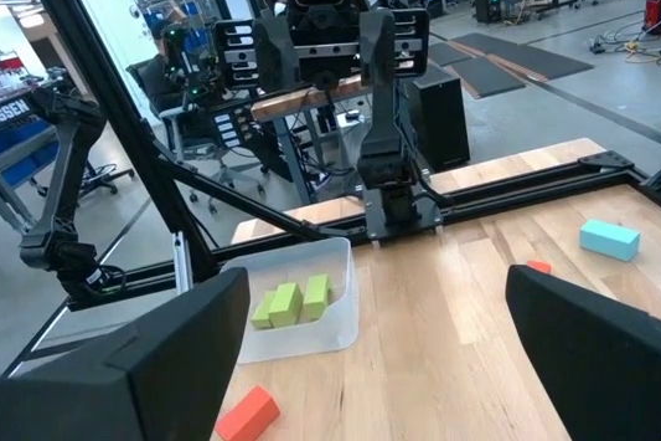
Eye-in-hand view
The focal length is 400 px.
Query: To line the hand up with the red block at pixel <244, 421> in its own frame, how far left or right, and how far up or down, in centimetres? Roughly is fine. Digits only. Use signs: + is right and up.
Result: -12, -29
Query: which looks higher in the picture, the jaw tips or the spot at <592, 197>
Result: the spot at <592, 197>
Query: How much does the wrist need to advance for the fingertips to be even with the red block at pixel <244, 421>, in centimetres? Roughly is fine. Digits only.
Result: 21
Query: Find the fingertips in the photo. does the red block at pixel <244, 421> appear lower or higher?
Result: lower
